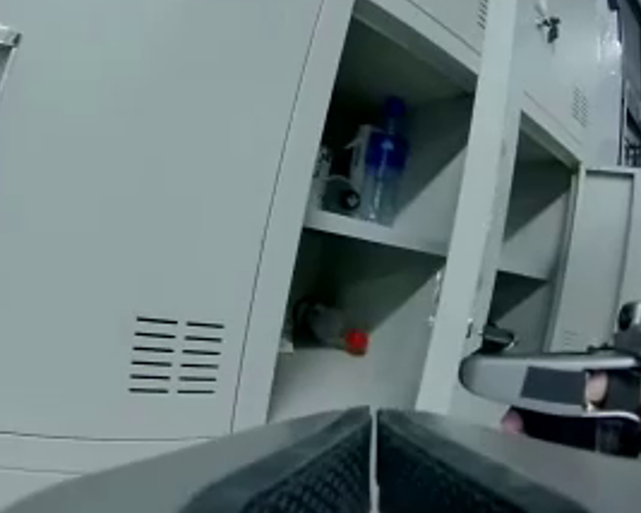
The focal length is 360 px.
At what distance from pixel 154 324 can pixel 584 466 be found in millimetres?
266

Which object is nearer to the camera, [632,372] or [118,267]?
[632,372]

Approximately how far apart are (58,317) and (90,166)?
10.4 centimetres

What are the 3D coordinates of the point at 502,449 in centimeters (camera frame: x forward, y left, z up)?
(7.4, -4.1, -4.6)

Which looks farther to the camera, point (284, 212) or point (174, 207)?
point (284, 212)

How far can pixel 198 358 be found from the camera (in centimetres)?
27.8

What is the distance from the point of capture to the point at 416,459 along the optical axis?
0.274ft

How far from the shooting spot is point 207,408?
287mm

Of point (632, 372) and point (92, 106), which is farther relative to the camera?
point (92, 106)

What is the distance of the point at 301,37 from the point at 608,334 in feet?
2.184

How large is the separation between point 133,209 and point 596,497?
0.275 meters

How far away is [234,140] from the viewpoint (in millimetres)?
268

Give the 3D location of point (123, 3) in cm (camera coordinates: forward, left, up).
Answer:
(21.2, 14.6, 17.6)

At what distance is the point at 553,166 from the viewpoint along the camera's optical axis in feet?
2.151

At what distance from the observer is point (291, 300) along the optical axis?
2.420 feet

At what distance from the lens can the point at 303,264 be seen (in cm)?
74.2

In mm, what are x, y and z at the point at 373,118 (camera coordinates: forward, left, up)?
(657, -97, 264)

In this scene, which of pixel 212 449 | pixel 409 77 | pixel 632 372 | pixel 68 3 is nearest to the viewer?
pixel 212 449

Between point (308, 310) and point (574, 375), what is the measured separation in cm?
56.2

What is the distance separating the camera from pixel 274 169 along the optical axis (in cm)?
28.6

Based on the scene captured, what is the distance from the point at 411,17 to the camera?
331mm

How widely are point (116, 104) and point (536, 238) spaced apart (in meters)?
0.757

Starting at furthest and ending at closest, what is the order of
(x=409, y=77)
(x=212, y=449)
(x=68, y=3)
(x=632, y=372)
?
(x=409, y=77)
(x=68, y=3)
(x=632, y=372)
(x=212, y=449)
